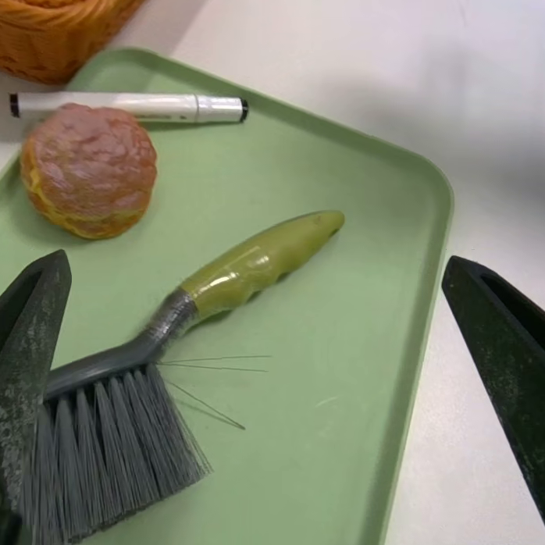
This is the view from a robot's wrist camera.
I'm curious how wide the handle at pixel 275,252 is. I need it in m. 0.027 meters
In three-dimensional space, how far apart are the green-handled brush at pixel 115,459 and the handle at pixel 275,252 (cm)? 13.6 centimeters
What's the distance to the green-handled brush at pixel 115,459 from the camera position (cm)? 20.9 centimeters
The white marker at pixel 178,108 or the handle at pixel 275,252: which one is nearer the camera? The handle
